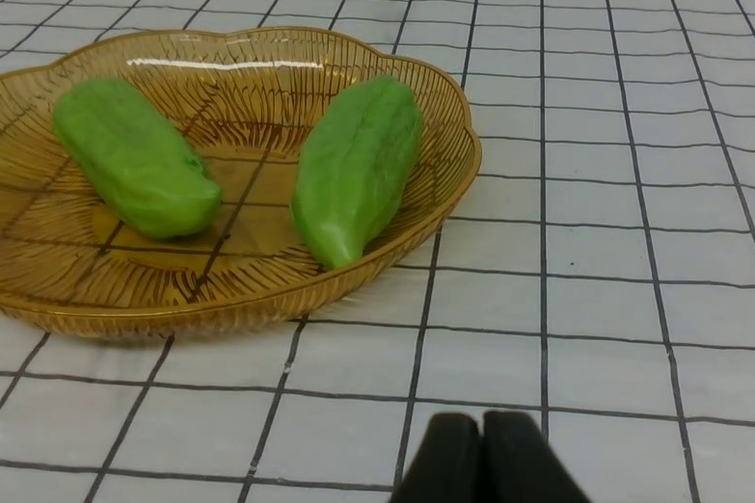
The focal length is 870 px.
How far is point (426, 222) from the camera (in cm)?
34.0
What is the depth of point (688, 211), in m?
0.421
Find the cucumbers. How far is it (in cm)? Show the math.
Pixel: (136, 155)
Endpoints: (96, 190), (176, 128)
Apparent size = √((176 - 96)² + (190 - 128)²) = 101 px
Actual size ≈ 4.5 cm
Distance = focal length · actual size / apparent size = 870 · 4.5 / 101 = 38.8 cm
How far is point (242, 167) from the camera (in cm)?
44.2
